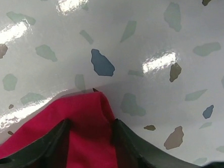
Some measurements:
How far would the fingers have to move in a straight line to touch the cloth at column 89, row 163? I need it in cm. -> 3.2
